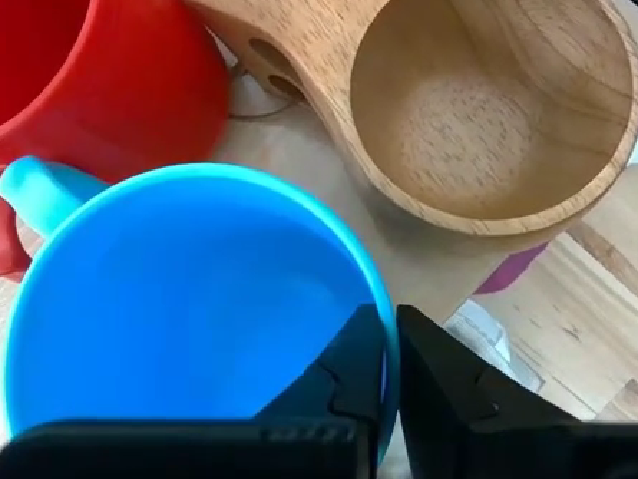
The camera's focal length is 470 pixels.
Q1. What distance separates the surface at (346, 353) from the camera?
A1. Close to 7.8 centimetres.

Q2. Can you tell how far the surface at (58, 96) is from the camera?
A2. Roughly 12.3 centimetres.

Q3. Tell me the distance between the camera and the surface at (263, 195).
A3. 10.6 centimetres from the camera.

Q4. Distance from camera: which is greater, the surface at (124, 79) or the surface at (462, 192)?
A4. My answer is the surface at (462, 192).

Q5. How far away from the viewer does the surface at (437, 197) sit?
A5. That's 18.1 centimetres.

